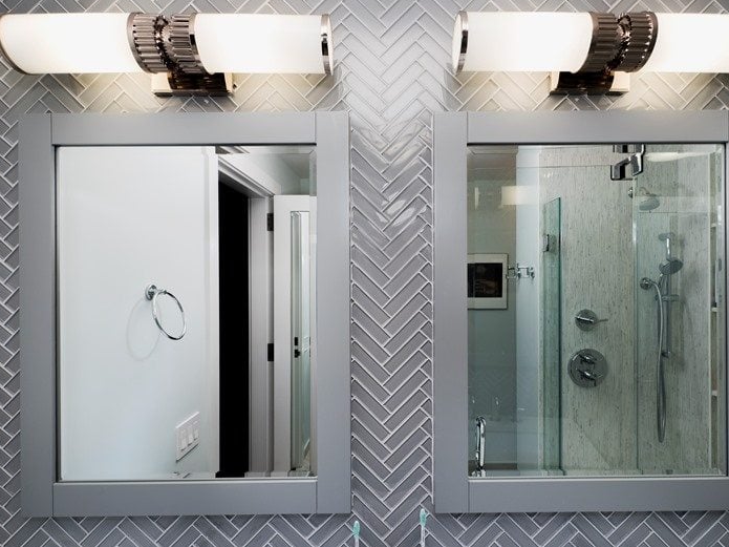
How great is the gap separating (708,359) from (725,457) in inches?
8.3

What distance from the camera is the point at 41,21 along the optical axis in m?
1.01

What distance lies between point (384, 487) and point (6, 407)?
834 mm

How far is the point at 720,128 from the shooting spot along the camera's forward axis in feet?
3.58

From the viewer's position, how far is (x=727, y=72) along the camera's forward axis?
1082mm

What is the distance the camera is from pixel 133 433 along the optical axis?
112cm

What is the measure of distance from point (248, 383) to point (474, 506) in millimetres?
548

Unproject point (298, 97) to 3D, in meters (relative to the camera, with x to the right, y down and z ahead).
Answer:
(-0.14, -0.38, 1.12)

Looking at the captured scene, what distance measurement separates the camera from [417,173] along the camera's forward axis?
1126 millimetres

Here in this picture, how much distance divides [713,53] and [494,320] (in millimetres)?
685

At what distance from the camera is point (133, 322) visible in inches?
44.4

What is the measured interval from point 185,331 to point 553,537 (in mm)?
921

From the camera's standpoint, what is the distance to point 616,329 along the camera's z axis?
1123 millimetres

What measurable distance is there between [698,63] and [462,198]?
0.54 m

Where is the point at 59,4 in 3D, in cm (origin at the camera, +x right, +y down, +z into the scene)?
(-66, -58, 113)

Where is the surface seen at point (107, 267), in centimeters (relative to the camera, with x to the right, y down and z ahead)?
(-56, -1, 112)

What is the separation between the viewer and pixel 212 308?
3.68 ft

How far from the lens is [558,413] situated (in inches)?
44.1
